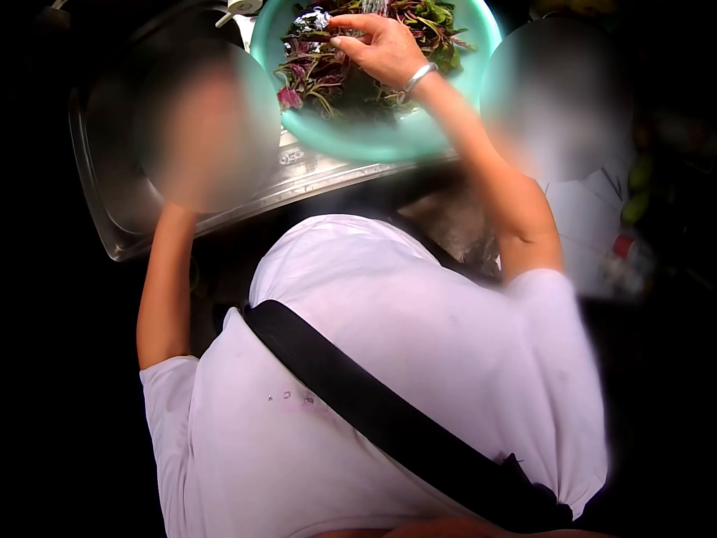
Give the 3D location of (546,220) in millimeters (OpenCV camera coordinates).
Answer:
(198, -51, 239)

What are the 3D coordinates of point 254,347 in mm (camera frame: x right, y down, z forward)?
(-68, 51, 166)

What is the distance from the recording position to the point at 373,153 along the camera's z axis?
365 mm

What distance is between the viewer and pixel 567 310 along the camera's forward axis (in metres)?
0.180

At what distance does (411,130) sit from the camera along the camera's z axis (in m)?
0.386

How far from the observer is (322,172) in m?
0.374

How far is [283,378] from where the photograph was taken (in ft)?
0.482

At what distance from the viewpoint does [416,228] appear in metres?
0.876

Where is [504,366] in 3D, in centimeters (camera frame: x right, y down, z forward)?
(9.0, 6.2, 14.7)

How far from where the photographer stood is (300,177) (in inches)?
14.70

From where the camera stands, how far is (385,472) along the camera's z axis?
0.352 ft

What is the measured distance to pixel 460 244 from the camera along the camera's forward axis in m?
0.627
